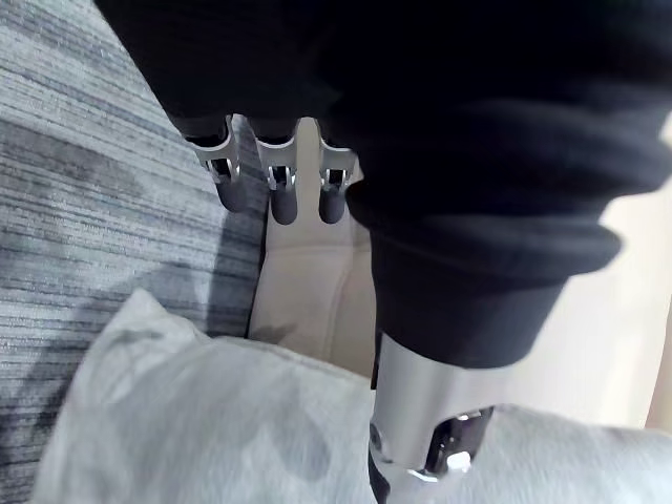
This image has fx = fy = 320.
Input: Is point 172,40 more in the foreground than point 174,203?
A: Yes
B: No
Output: A
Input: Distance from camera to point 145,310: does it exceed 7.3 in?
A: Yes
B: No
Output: A
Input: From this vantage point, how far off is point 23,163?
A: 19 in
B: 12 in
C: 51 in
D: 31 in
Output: B
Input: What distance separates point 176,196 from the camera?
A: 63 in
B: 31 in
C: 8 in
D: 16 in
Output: D
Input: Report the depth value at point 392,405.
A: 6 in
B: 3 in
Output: B
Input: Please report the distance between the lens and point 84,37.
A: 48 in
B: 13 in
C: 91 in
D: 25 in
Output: B
